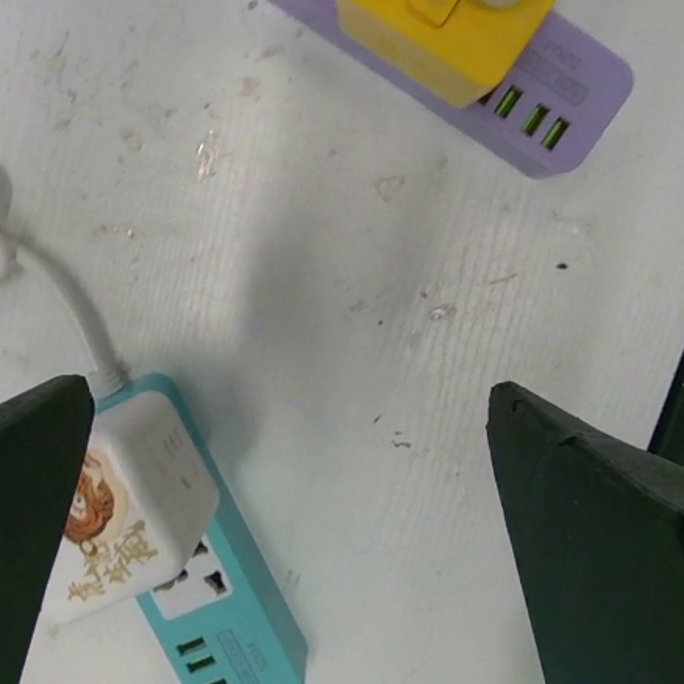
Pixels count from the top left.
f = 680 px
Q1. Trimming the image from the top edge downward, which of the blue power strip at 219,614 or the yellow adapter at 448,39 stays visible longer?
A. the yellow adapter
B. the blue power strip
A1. B

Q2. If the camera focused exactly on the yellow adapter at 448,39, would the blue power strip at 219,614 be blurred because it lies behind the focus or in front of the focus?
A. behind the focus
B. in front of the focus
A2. A

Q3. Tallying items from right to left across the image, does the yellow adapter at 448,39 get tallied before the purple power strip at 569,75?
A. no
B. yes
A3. A

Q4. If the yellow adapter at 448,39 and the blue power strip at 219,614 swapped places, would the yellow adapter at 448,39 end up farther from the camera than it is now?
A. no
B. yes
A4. B

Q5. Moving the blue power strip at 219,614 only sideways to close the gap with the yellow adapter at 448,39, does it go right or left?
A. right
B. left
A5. A

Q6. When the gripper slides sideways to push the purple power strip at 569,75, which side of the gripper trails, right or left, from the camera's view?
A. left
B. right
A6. A

